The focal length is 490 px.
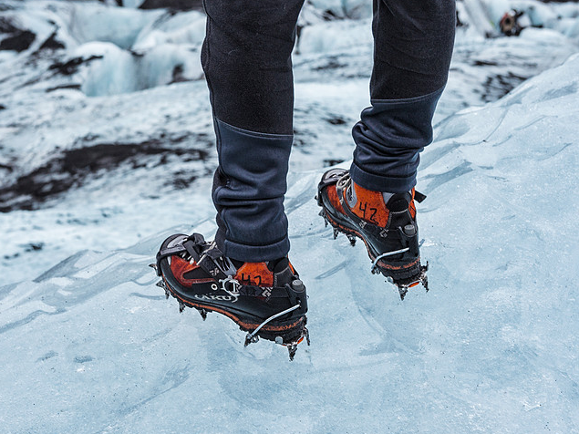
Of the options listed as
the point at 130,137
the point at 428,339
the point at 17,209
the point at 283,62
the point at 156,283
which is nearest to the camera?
the point at 283,62

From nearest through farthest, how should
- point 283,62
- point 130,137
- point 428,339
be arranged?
point 283,62 → point 428,339 → point 130,137

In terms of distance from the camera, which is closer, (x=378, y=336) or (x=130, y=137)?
(x=378, y=336)

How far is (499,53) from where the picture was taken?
19.0ft

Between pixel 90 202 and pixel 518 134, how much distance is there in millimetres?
2107

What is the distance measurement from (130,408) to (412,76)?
90 cm

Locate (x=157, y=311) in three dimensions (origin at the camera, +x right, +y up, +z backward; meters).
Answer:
(-0.34, -0.24, -1.25)

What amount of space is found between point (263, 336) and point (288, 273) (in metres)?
0.15

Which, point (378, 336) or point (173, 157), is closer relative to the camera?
point (378, 336)

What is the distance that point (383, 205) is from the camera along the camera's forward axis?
1.20 metres

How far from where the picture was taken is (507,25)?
8055mm

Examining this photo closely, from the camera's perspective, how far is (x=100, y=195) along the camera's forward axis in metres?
2.77

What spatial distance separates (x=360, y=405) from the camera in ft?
3.22

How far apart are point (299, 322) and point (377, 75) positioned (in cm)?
56

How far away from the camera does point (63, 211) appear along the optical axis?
2.50 metres

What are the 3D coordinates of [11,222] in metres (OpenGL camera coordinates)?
(-1.37, -0.03, -2.37)

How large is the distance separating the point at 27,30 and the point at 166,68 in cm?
286

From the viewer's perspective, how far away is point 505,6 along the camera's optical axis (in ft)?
27.6

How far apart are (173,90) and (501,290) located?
12.7 feet

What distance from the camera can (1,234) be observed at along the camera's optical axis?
2.25 metres

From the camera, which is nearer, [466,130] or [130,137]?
[466,130]

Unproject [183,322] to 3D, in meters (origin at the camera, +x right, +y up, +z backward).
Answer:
(-0.26, -0.26, -1.21)

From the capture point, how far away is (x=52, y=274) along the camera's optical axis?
5.54ft
